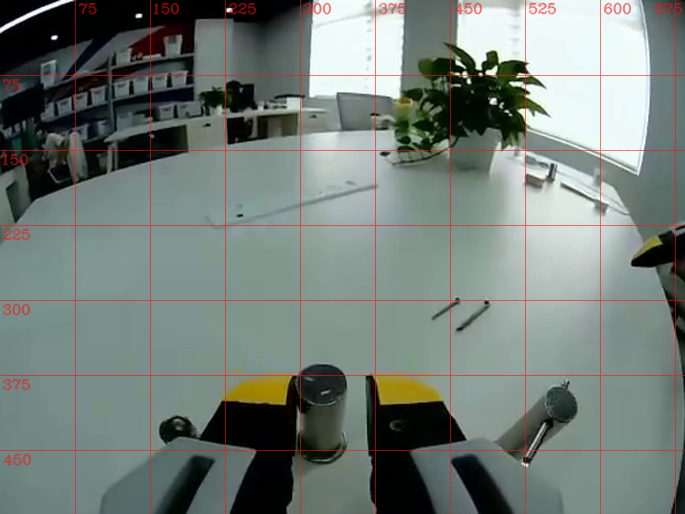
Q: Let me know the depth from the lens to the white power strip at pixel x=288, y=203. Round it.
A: 41 centimeters
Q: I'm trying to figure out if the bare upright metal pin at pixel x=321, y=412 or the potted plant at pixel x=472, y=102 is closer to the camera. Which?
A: the bare upright metal pin
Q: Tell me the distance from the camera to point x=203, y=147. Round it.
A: 232 centimeters
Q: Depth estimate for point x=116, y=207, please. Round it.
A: 39 centimeters
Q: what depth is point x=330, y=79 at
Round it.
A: 335 centimeters
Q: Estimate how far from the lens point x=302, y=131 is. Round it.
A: 295 centimeters
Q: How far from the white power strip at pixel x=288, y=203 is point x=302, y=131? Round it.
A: 288 centimeters
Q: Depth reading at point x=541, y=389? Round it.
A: 16 centimeters
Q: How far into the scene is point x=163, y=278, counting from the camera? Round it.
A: 24 centimeters
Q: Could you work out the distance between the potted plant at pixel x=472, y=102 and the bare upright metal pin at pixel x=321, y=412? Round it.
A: 78 centimeters
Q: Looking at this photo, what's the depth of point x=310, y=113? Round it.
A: 290 centimeters
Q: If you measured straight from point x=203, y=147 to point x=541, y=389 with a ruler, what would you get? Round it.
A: 282 centimeters
